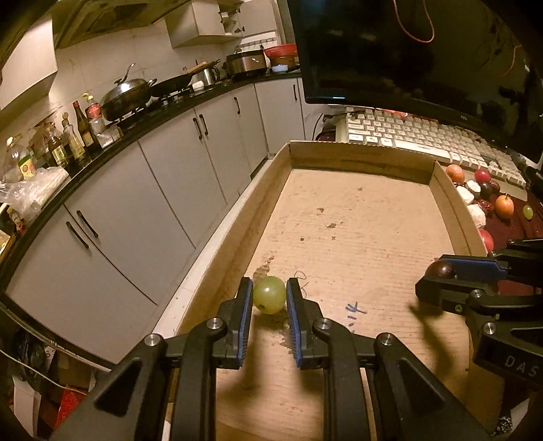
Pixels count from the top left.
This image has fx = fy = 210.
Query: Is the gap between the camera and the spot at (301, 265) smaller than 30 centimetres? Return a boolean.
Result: true
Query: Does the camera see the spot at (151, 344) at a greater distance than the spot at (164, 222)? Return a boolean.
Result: false
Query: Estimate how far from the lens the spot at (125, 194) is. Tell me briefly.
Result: Roughly 65.6 centimetres.
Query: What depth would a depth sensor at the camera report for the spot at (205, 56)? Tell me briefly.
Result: Roughly 137.7 centimetres.
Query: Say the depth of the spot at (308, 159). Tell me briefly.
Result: Roughly 26.4 centimetres.
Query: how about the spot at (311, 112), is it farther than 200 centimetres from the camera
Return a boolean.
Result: false
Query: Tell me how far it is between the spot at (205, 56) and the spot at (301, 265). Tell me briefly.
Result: Roughly 212.0 centimetres.
